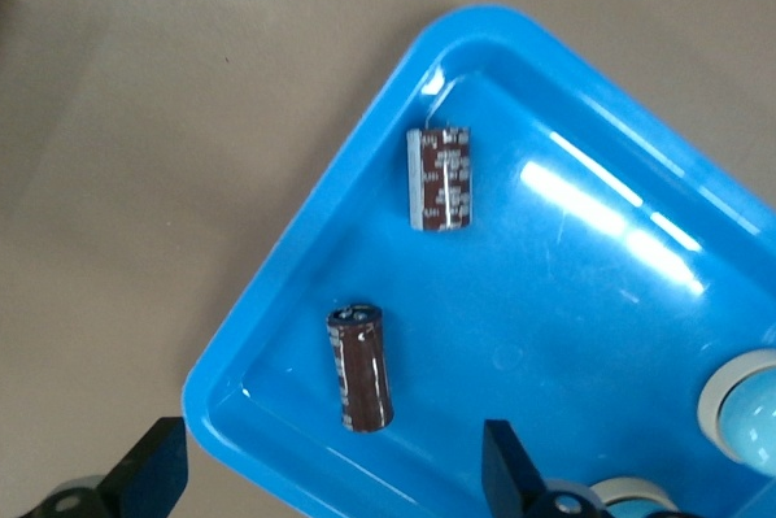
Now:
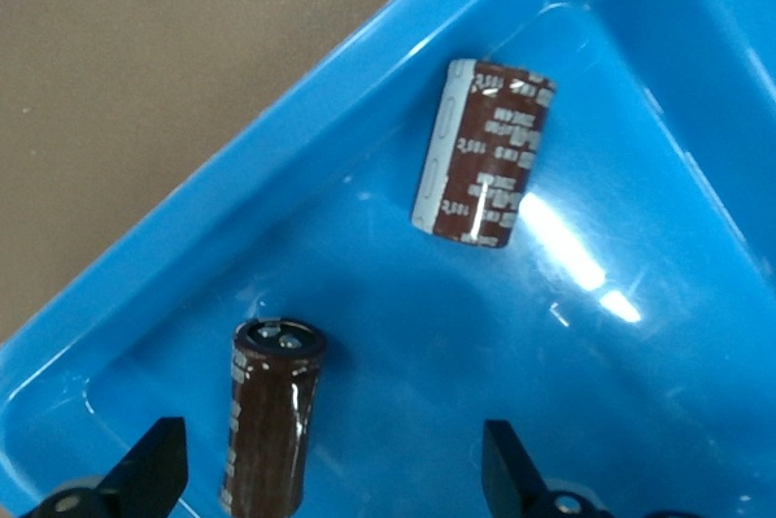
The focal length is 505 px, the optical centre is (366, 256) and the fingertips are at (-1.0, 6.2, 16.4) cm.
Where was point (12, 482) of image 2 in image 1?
[220, 442]
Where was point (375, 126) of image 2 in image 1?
[375, 178]
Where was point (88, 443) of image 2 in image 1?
[251, 414]
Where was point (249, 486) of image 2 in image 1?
[359, 408]
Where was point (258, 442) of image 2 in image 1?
[357, 379]
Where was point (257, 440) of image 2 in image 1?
[356, 378]
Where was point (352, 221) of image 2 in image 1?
[377, 234]
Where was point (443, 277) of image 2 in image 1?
[439, 254]
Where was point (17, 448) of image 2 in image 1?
[217, 422]
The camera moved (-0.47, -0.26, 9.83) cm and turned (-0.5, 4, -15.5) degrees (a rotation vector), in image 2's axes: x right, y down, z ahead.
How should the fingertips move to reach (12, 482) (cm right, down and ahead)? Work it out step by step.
Match in image 1: (220, 442)
Lens distortion: small
Corrected for the turn = (220, 442) rotated by (0.5, -4, 15.5) degrees = (136, 390)
Shift in x = 136 - 12 = 124 px
Pixels from centre = 136 - 366 = -230 px
Depth = (focal length × move right - pixels from centre × move ahead) / shift = (505 × (-0.47) - (-230) × 9.83) / 124 = (-237.35 - (-2260.9)) / 124 = 2023.55 / 124 = 16.3 cm
Right of the camera ≈ -11.6 cm
Down from the camera ≈ 7.4 cm
Offset = (right, down, depth) - fingertips = (-11.6, 7.4, 16.3) - (-1.0, 6.2, 16.4) = (-10.6, 1.2, -0.1) cm
If I closed now, would that point be between the fingertips? no
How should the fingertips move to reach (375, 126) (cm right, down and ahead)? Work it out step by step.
Match in image 1: (375, 178)
Lens distortion: small
Corrected for the turn = (375, 178) rotated by (0.5, -4, 15.5) degrees = (361, 174)
Shift in y = 174 - 126 = 48 px
Pixels from centre = 174 - 256 = -82 px
Depth = (focal length × move down - pixels from centre × move ahead) / shift = (505 × (-0.26) - (-82) × 9.83) / 48 = (-131.3 - (-806.06)) / 48 = 674.76 / 48 = 14.1 cm
Right of the camera = (x - centre x) × depth / focal length = (375 - 366) × 14.1 / 505 = 0.3 cm
Down from the camera = (y - centre y) × depth / focal length = (126 - 256) × 14.1 / 505 = -3.6 cm
Offset = (right, down, depth) - fingertips = (0.3, -3.6, 14.1) - (-1.0, 6.2, 16.4) = (1.3, -9.8, -2.3) cm
If I closed now, would that point be between the fingertips? no
